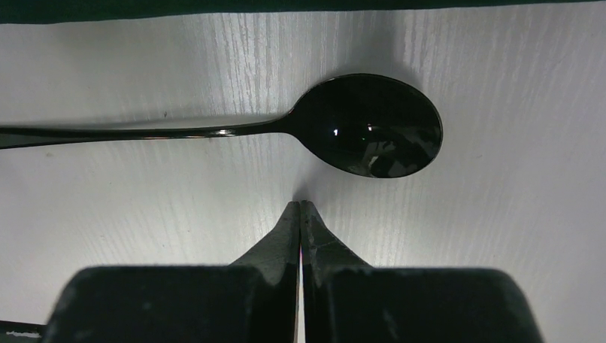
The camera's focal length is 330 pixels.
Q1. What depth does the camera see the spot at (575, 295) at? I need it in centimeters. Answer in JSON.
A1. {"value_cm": 16.0}

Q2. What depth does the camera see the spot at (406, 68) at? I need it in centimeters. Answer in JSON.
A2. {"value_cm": 11.3}

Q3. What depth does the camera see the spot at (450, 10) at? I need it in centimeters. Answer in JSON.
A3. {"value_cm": 10.2}

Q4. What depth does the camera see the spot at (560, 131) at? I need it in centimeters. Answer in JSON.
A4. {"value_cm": 11.8}

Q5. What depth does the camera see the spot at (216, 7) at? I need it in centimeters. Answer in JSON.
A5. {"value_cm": 9.7}

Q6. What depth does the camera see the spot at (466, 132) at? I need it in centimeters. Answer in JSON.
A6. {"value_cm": 12.3}

